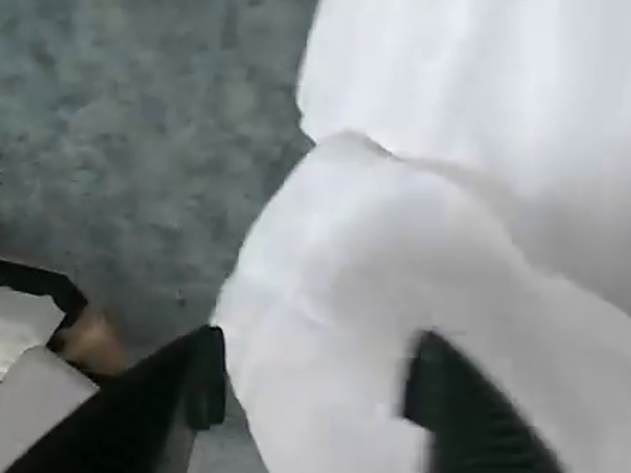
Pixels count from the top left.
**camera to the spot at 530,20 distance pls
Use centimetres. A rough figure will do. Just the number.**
13

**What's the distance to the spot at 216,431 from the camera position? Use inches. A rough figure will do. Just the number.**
10

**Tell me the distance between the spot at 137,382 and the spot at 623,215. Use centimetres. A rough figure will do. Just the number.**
12

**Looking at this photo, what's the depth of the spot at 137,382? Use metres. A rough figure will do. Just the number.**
0.11

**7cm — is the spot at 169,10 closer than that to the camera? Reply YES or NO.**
NO.

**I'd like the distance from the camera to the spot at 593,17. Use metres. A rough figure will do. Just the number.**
0.13

